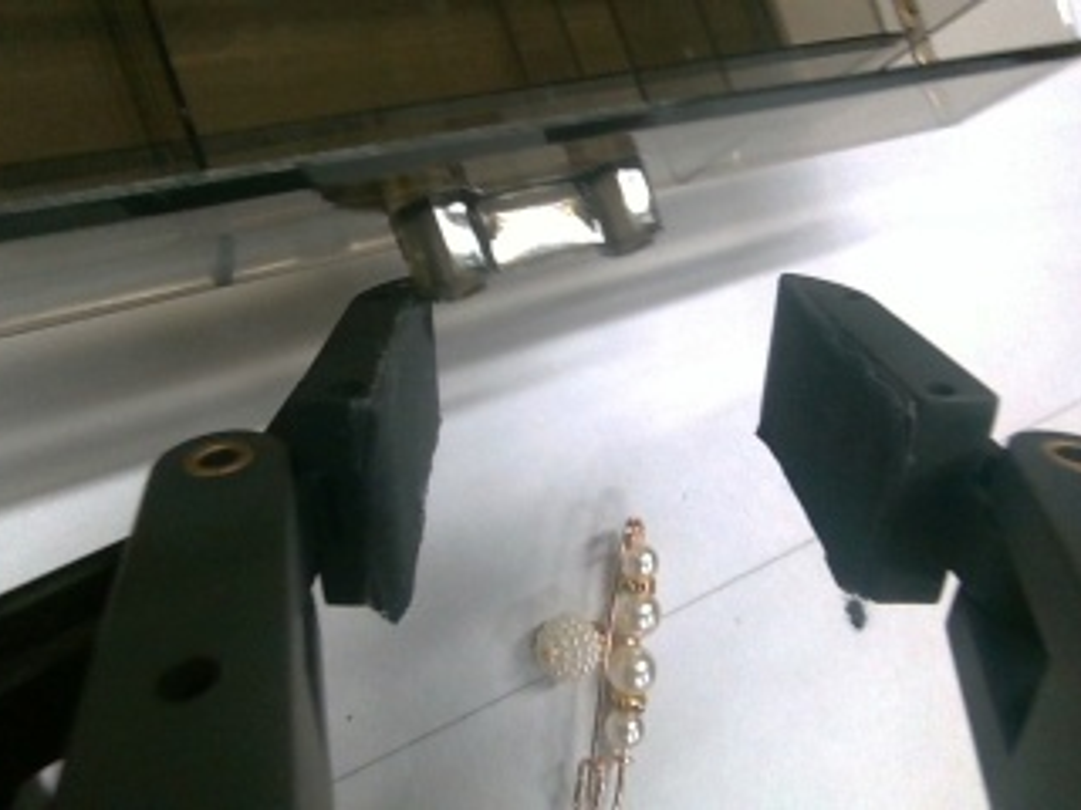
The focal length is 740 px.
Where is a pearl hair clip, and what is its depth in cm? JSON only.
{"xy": [579, 646], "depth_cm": 13.4}
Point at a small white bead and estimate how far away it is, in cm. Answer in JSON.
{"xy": [630, 663], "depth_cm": 13.9}
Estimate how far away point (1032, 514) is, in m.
0.067
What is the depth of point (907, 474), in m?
0.078
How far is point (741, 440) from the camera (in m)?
0.165
